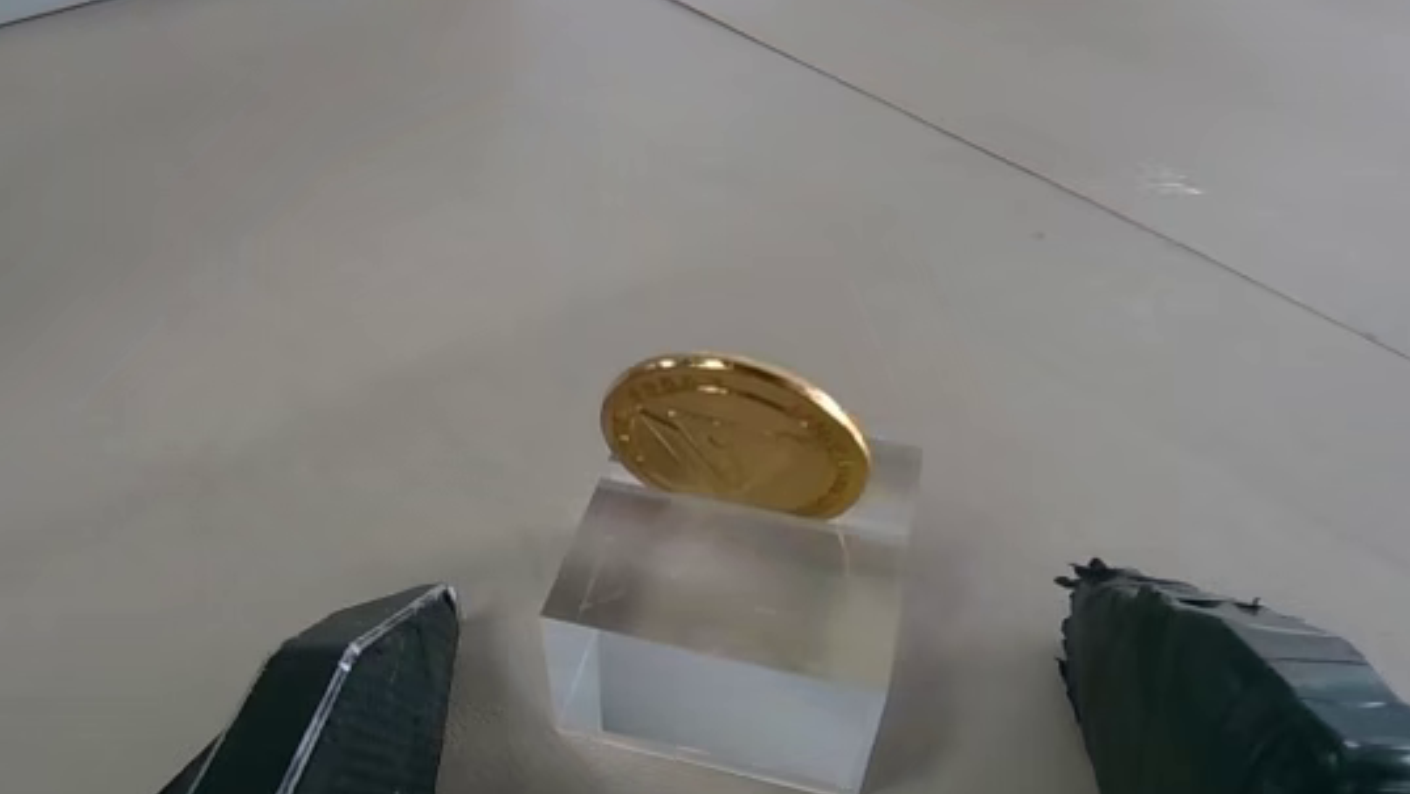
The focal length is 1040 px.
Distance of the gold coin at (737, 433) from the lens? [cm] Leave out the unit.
10.1
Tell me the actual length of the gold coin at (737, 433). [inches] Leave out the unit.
1.0
